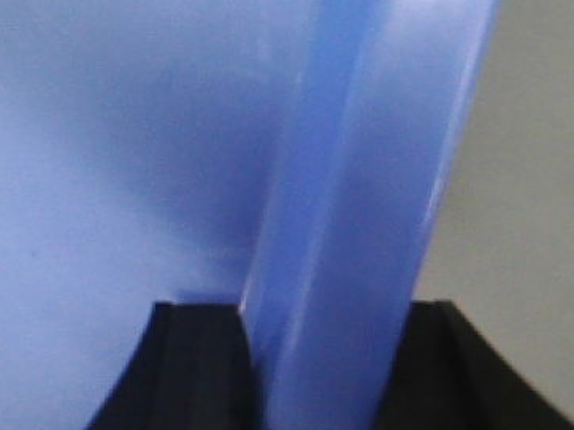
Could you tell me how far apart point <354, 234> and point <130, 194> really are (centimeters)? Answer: approx 6.5 cm
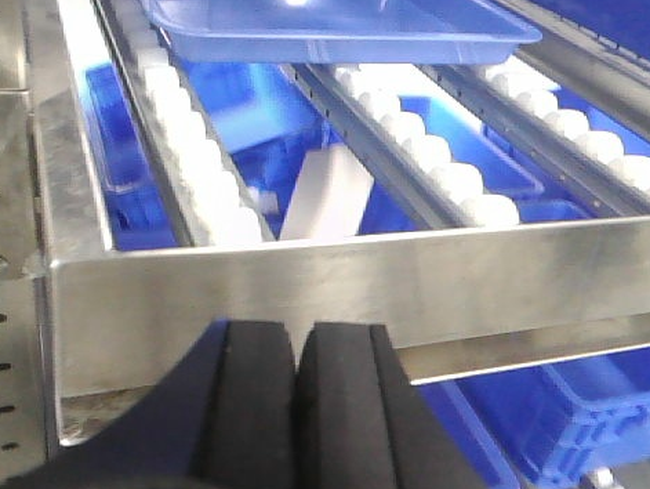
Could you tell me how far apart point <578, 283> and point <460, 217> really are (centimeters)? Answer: approx 7.1 cm
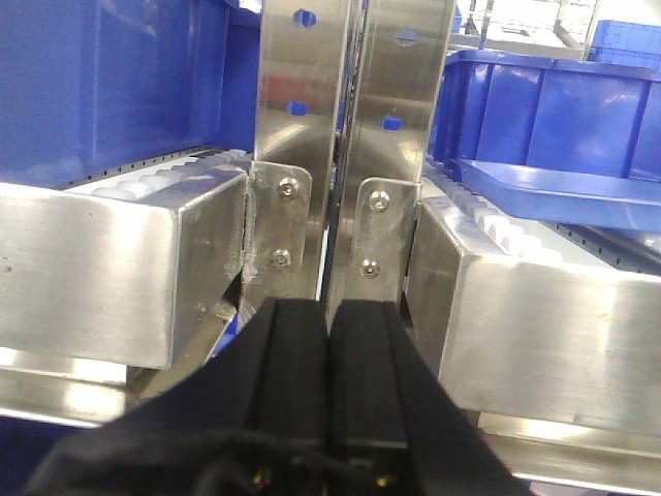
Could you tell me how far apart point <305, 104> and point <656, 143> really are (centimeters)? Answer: approx 57.9 cm
